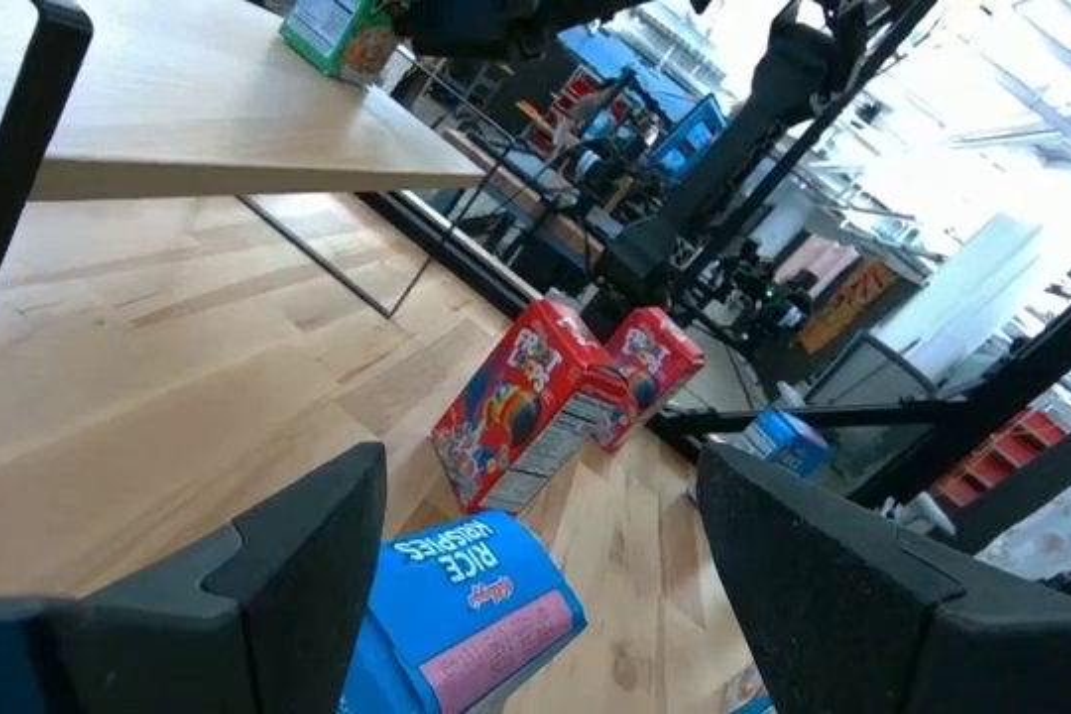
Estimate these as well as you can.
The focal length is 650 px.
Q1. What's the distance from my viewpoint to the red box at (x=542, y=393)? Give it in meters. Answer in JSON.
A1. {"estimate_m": 0.374}

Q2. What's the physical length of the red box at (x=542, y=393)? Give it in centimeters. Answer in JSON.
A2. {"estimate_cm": 12.6}

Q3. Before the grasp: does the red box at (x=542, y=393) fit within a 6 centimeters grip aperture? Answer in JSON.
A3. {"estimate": false}

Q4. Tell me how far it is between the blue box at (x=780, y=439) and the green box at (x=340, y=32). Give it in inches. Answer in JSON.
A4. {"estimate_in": 19.7}

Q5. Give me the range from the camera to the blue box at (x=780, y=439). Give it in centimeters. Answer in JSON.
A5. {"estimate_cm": 60.0}

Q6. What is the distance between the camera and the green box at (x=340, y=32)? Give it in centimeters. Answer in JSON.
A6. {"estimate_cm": 39.7}

